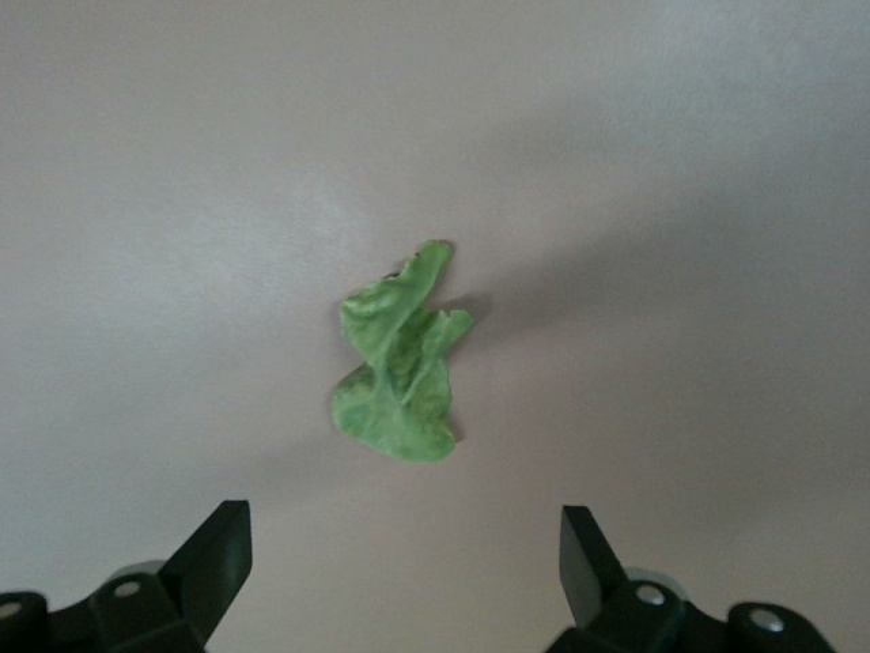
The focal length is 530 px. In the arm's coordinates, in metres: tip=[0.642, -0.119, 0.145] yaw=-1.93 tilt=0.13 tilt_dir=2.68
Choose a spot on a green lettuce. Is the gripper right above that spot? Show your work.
Green lettuce: pixel (390, 402)
Spot straight below the gripper: (423, 393)
Offset right in the picture ≈ -0.017 m
Offset up in the picture ≈ 0.001 m
Picture right, in the arm's axes = (cos(yaw), sin(yaw)) = (cos(-1.93), sin(-1.93)) = (-0.352, -0.936)
Picture up, in the arm's axes = (-sin(yaw), cos(yaw)) = (0.936, -0.352)
Move = offset right * picture right + offset up * picture up = -0.017 * (-0.352, -0.936) + 0.001 * (0.936, -0.352) = (0.007, 0.016) m
Target = tip + move = (0.642, -0.119) + (0.007, 0.016) = (0.649, -0.103) m
Distance to move = sqrt(0.007^2 + 0.016^2) = 0.017 m
Lined up (within 0.02 m)? 0.017 < 0.02, so yes
